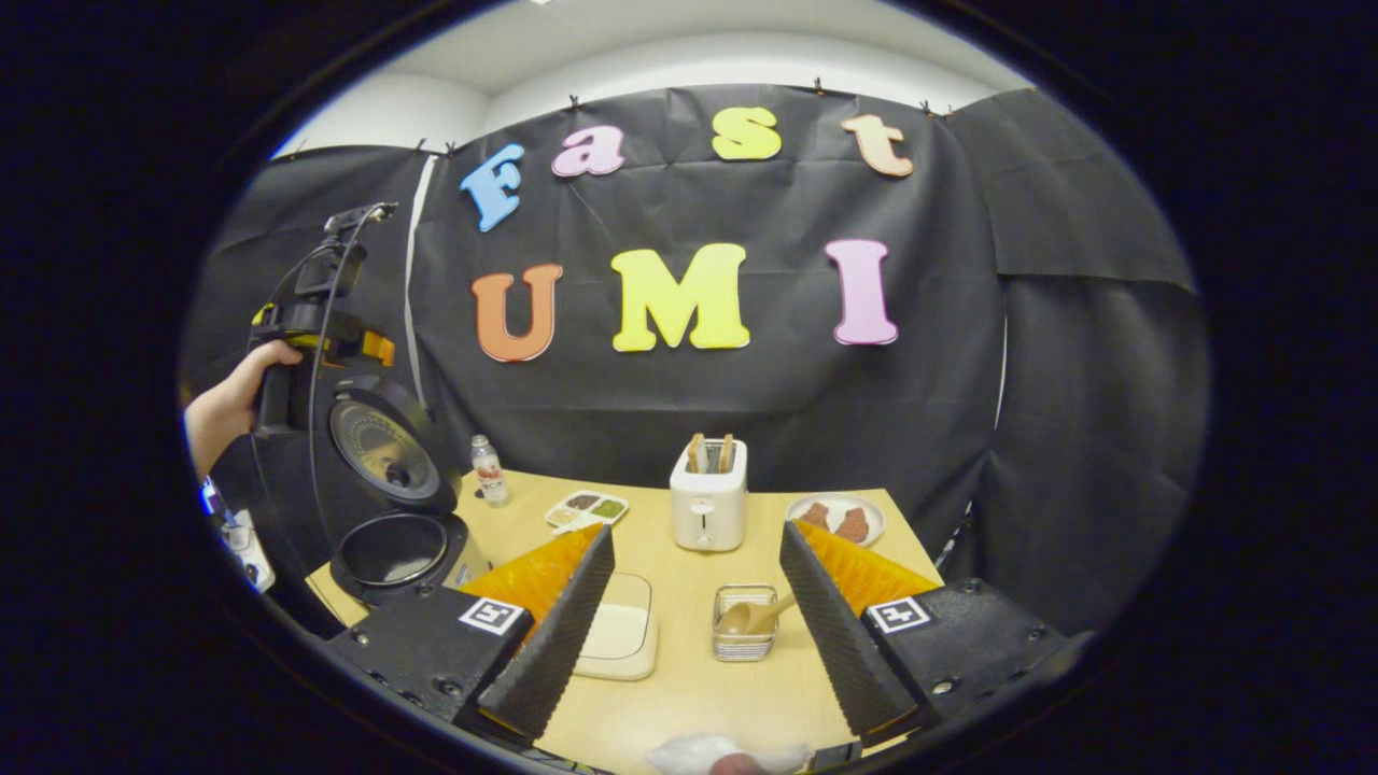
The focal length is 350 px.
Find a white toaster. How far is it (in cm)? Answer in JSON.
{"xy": [705, 493], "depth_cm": 54.4}
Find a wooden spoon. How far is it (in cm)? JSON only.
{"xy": [748, 620], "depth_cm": 31.6}
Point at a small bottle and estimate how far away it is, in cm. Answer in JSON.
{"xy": [486, 459], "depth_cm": 70.1}
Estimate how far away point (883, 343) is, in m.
0.777
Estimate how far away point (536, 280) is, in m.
0.895
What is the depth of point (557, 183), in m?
0.834
